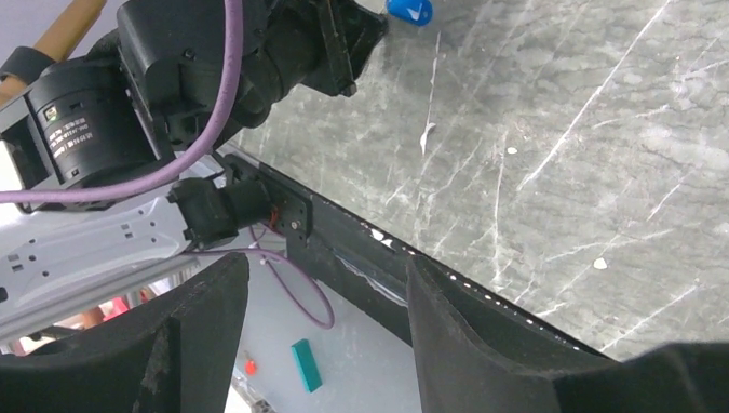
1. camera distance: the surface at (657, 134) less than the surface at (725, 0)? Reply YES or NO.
NO.
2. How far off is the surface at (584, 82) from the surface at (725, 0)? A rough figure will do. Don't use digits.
Eighty-three millimetres.
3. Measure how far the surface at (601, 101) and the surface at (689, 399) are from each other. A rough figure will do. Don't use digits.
Three hundred twenty-eight millimetres.
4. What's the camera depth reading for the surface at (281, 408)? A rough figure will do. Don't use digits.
Eight hundred fifty-four millimetres.
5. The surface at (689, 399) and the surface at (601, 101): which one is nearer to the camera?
The surface at (689, 399).
